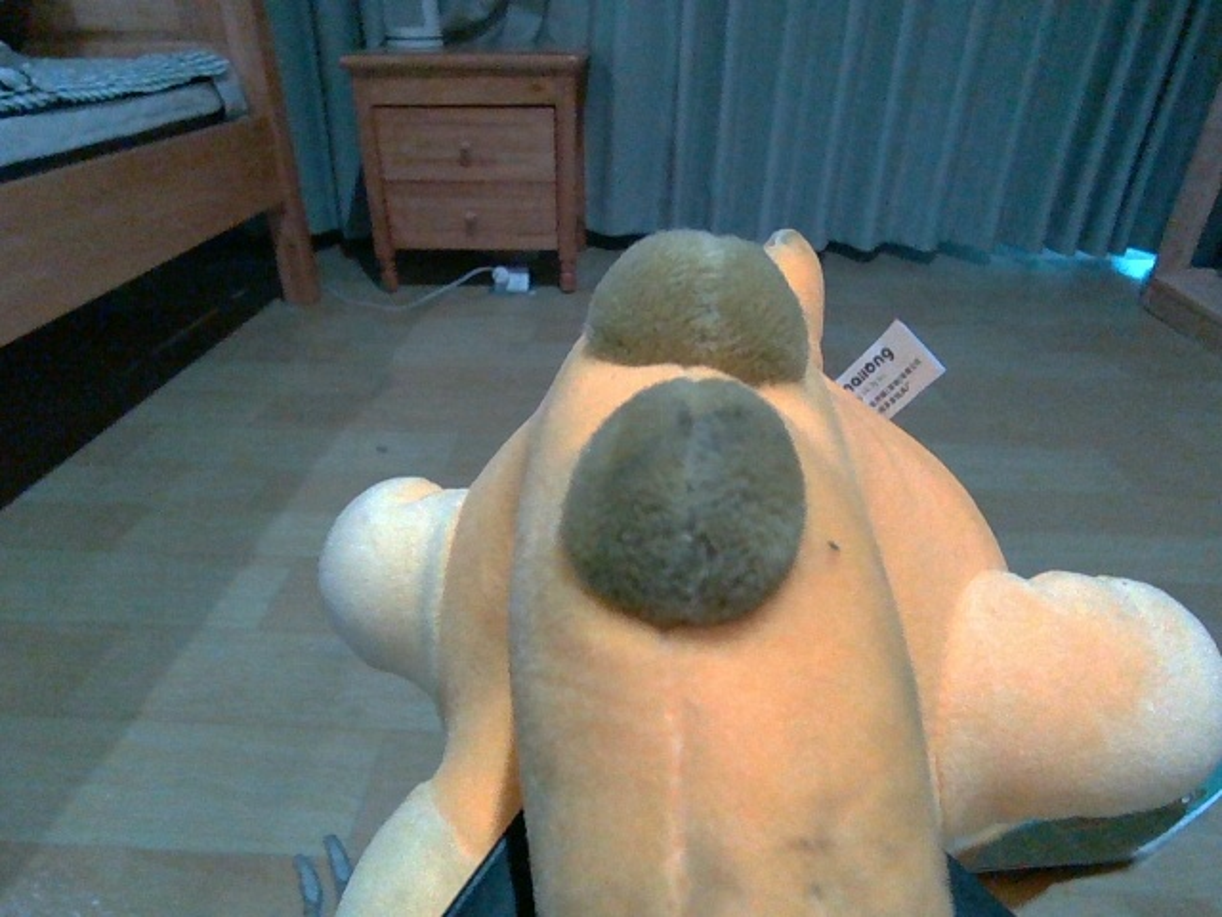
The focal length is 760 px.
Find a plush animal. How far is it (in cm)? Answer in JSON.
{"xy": [715, 625], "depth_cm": 6.8}
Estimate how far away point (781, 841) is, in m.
0.063
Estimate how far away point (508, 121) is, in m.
1.509
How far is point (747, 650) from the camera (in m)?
0.068
